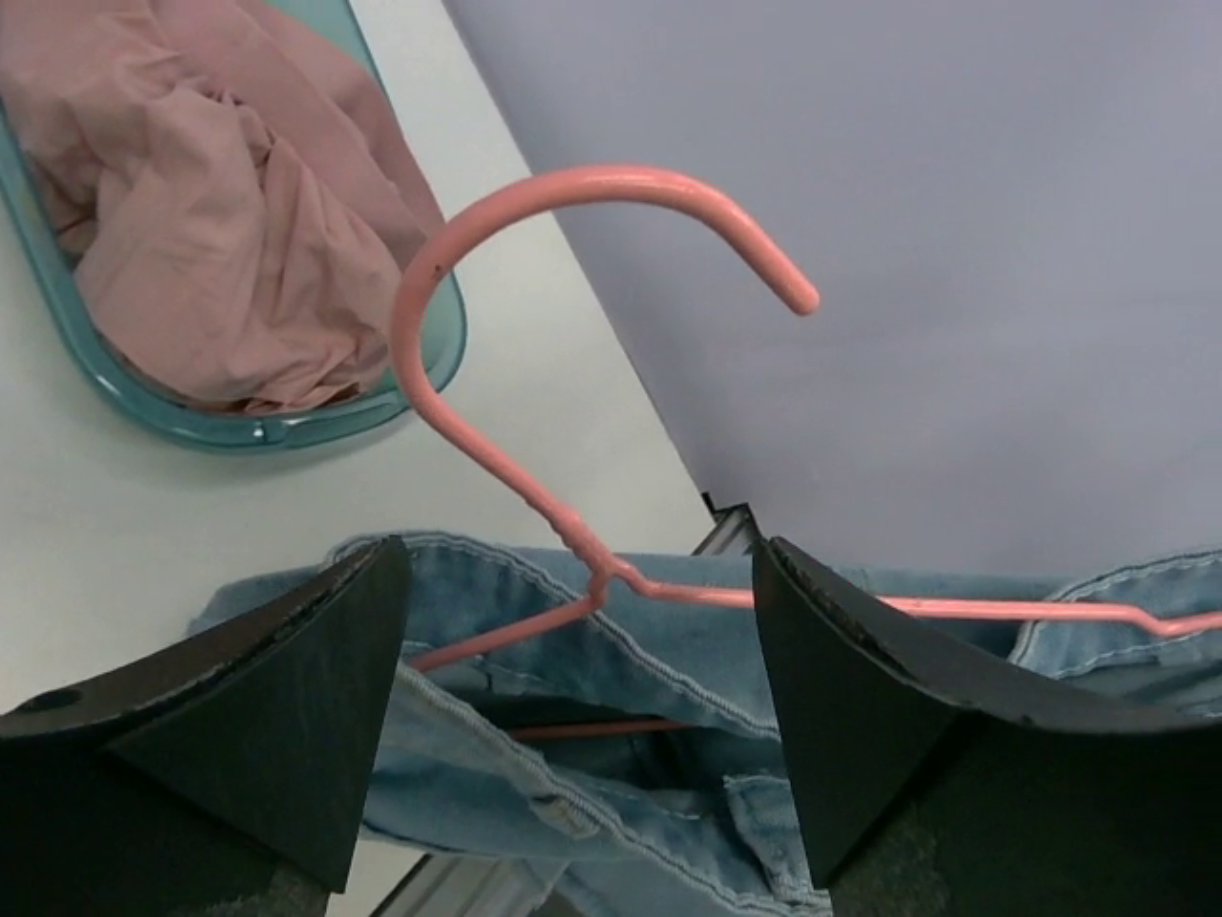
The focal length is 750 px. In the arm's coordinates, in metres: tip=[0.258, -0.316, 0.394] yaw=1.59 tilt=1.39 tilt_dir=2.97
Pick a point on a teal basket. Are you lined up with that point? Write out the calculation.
Teal basket: pixel (325, 425)
Spot straight below the gripper: (97, 699)
Offset right in the picture ≈ 0.063 m
Offset up in the picture ≈ 0.159 m
Picture right, in the arm's axes = (cos(yaw), sin(yaw)) = (cos(1.59), sin(1.59)) = (-0.019, 1.000)
Picture up, in the arm's axes = (-sin(yaw), cos(yaw)) = (-1.000, -0.019)
Move = offset right · picture right + offset up · picture up = 0.063 · (-0.019, 1.000) + 0.159 · (-1.000, -0.019) = (-0.160, 0.060) m
New position = tip + move = (0.258, -0.316) + (-0.160, 0.060) = (0.098, -0.256) m
Distance to move = √((-0.160)² + 0.060²) = 0.171 m
Lined up (within 0.02 m)? 0.171 ≥ 0.02, so no
